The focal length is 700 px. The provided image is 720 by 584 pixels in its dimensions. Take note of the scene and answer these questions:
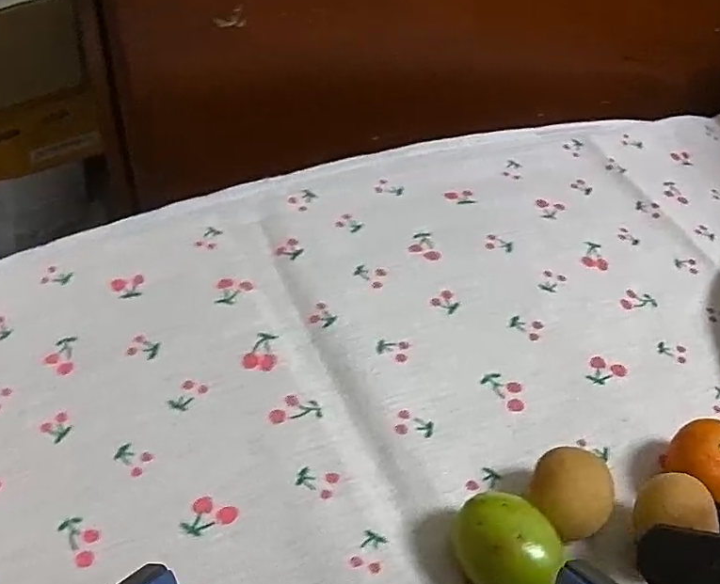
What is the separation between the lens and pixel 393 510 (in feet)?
0.688

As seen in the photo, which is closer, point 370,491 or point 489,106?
point 370,491

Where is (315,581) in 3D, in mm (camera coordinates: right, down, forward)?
(-13, 84, 191)

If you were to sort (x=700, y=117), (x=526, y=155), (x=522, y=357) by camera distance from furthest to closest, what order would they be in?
1. (x=700, y=117)
2. (x=526, y=155)
3. (x=522, y=357)

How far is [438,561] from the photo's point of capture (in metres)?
0.197

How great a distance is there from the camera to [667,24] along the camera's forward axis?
1.256 feet

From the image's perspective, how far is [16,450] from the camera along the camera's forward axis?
220 millimetres

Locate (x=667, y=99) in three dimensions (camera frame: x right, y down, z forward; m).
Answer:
(0.199, -0.133, 0.421)

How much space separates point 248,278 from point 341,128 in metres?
0.142

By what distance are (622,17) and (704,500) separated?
0.986 feet

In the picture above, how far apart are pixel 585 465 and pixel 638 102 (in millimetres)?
305

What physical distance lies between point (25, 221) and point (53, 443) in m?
0.334

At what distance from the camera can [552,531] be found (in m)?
0.185

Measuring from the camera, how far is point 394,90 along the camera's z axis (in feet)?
1.249

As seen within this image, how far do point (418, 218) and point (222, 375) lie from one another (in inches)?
4.69

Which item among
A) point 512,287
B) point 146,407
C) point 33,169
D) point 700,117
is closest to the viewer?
point 146,407

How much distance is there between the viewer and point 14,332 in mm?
259

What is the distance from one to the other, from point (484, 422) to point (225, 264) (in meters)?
0.124

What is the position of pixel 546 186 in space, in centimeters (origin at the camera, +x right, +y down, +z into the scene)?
(9.2, -5.5, 34.3)

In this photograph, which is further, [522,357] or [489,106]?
[489,106]

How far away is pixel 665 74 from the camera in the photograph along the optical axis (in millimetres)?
408

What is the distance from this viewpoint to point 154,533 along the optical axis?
201 millimetres

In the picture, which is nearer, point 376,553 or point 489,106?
point 376,553
